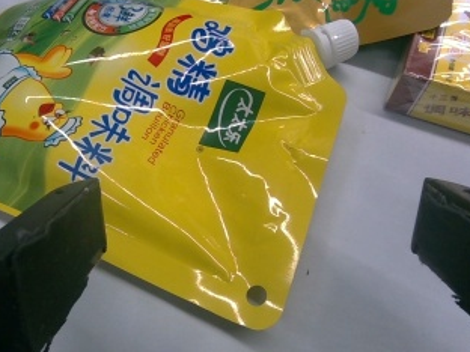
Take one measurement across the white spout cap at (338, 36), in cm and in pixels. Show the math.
Real size ~ 2.3 cm
Endpoints: (316, 49), (356, 27)
Size in the image = sqrt((356 - 316)**2 + (49 - 27)**2) = 46 px
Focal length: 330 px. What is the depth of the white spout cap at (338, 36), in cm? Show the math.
Distance from the camera = focal length * real size / size in the image = 330 * 2.3 / 46 = 16.5 cm
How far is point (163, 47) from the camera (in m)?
0.16
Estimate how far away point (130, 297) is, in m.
0.12
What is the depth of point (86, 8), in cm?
17.5
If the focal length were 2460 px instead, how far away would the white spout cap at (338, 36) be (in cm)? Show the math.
Distance from the camera = focal length * real size / size in the image = 2460 * 2.3 / 46 = 123.0 cm
